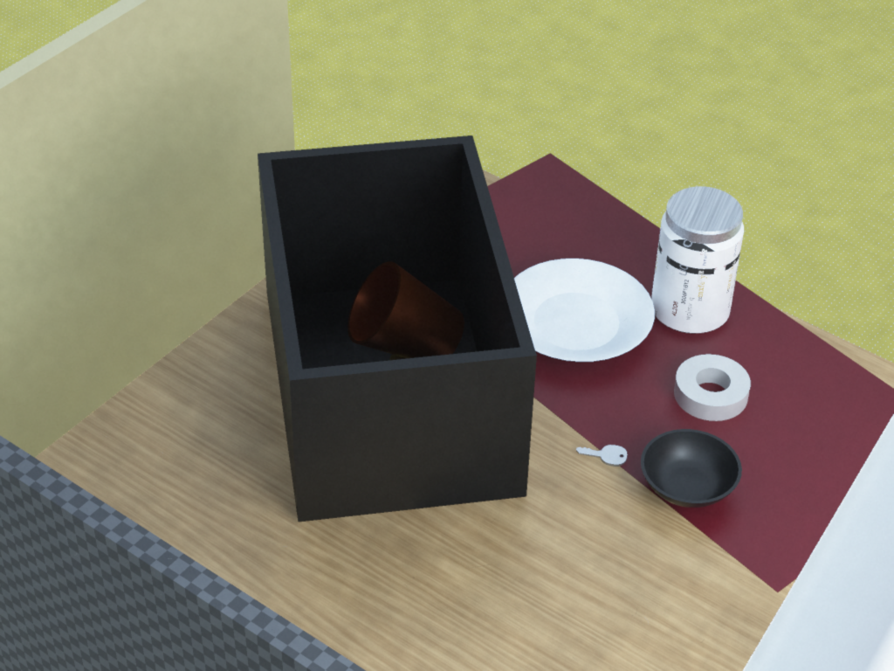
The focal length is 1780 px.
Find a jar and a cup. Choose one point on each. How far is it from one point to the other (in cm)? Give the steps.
Jar: pixel (698, 259), depth ≈ 164.1 cm
Cup: pixel (408, 319), depth ≈ 156.9 cm
Gap in the image plane ≈ 27.1 cm
Depth gap = 164.1 − 156.9 = 7.2 cm
Straight-line distance = √(gap in the image plane² + depth gap²) = √(27.1² + 7.2²) = 28.0 cm
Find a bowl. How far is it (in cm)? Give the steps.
Position in the image: (691, 467)
Edge pixels: (642, 468), (741, 468)
Size in pixels = 741 − 642 = 99 px
Physical size ≈ 8.6 cm
Distance from the camera = focal length × physical size ÷ size in pixels = 1780 × 8.6 ÷ 99 = 154.6 cm
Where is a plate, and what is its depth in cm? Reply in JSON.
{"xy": [584, 309], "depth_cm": 172.7}
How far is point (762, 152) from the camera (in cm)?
335.1
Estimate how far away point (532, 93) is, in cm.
347.9
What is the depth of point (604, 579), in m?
1.487
